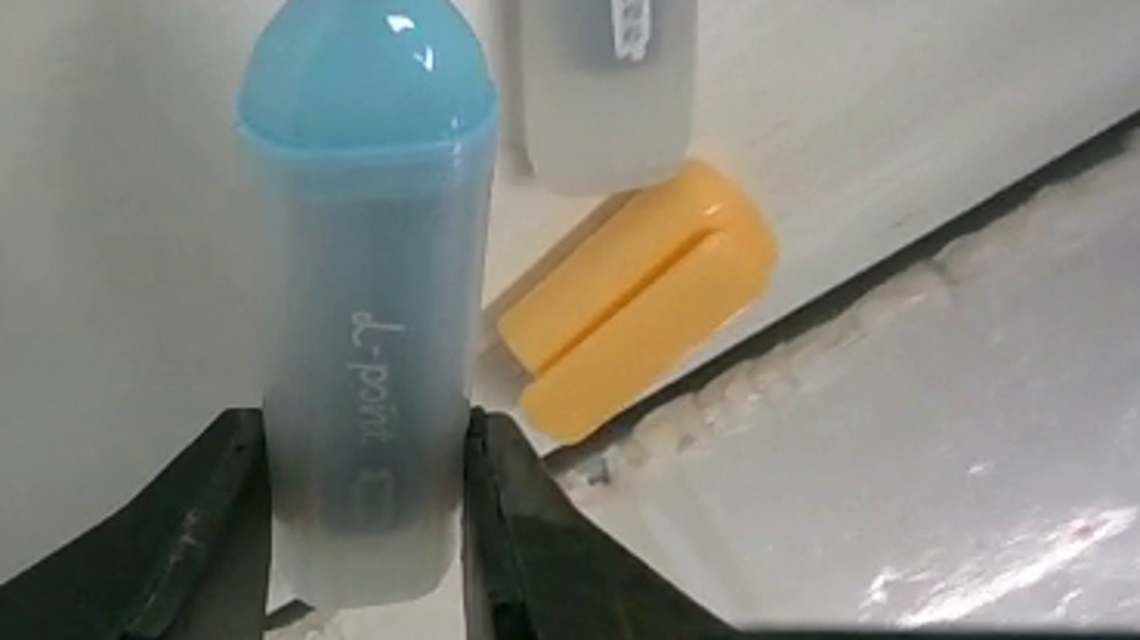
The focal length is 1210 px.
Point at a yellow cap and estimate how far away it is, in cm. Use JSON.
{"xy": [681, 261], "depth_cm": 17.4}
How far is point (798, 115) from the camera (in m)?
0.18
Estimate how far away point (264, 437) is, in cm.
13.6
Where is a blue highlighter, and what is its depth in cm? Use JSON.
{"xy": [372, 97], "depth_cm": 10.0}
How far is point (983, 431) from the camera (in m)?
0.22
